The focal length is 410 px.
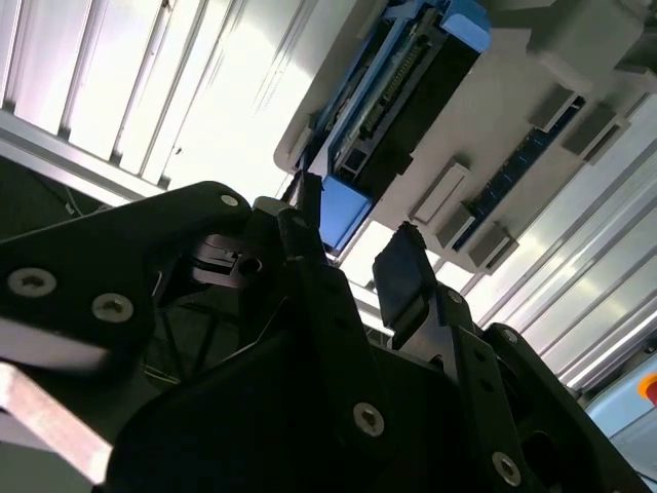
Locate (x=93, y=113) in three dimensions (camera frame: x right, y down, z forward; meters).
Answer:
(-0.173, -0.097, 0.300)

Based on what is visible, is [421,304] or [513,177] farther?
[513,177]

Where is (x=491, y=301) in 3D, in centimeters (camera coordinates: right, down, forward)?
(15.6, 5.4, 38.6)

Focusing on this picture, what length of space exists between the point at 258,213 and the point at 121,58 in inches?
9.51

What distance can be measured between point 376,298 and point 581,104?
221 mm

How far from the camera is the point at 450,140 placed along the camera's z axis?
0.989 feet

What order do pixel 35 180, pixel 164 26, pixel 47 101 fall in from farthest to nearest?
pixel 35 180
pixel 47 101
pixel 164 26

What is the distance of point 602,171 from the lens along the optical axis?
1.061 feet

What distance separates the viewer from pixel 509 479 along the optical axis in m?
0.065

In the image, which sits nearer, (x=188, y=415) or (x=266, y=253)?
(x=188, y=415)

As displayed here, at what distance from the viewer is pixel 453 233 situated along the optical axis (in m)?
0.319

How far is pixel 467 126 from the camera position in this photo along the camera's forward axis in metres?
0.297

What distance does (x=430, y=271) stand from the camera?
0.131 metres

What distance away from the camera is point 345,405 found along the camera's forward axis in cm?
6.3

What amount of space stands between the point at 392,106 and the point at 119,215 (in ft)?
0.342

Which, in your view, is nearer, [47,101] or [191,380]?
[191,380]

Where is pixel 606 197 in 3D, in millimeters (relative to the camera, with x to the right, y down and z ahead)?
(232, -39, 335)

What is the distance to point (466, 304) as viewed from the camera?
12.1 cm

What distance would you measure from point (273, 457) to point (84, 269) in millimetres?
43

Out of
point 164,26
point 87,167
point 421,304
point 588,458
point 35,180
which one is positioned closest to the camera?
point 588,458

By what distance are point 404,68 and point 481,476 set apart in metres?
0.128

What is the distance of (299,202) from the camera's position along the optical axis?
12.7 cm

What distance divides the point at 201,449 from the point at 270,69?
0.906ft
